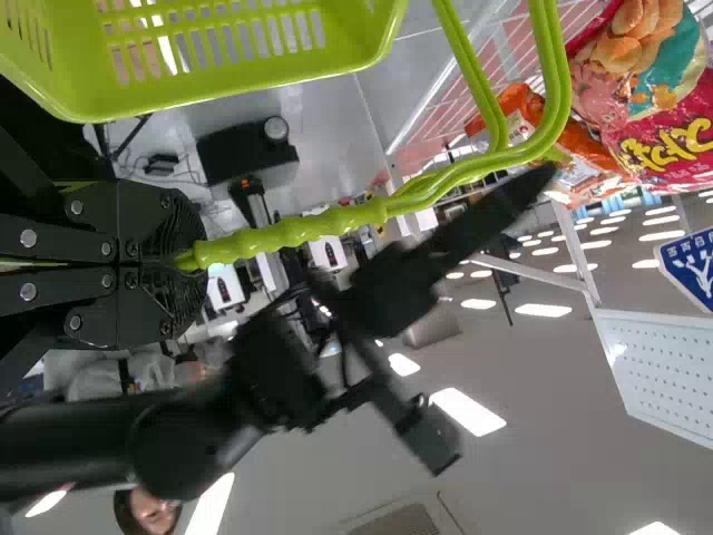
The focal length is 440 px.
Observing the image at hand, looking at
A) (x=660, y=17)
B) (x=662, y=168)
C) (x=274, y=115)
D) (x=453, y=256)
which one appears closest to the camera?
(x=453, y=256)

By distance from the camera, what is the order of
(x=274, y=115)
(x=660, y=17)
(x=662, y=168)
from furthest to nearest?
(x=274, y=115) → (x=662, y=168) → (x=660, y=17)

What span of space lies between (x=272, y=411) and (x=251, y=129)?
8.699 ft

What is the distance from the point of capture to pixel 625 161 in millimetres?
483

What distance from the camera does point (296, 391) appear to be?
328 millimetres

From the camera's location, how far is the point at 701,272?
242.3 cm

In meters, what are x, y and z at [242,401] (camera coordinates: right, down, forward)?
(-0.085, 0.104, 0.327)

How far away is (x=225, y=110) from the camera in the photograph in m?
2.498

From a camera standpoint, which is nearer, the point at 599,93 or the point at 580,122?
the point at 599,93

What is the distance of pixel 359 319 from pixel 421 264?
61mm

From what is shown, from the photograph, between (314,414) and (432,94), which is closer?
(314,414)

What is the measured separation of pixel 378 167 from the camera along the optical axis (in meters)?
5.175

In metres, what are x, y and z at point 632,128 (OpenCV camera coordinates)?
(0.279, -0.136, 0.438)

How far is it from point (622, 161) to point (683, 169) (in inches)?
2.52

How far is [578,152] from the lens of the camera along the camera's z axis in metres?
0.547

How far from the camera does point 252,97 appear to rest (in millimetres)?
2446

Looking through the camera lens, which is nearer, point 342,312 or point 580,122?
point 342,312

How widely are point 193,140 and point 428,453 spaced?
9.165ft

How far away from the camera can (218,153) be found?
271.3 centimetres

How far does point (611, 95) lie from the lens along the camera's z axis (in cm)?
42.5

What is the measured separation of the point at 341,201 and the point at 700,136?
20.099 ft

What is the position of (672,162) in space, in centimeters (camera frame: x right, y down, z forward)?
(32.1, -10.2, 43.9)

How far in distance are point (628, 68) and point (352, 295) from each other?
13.07 inches
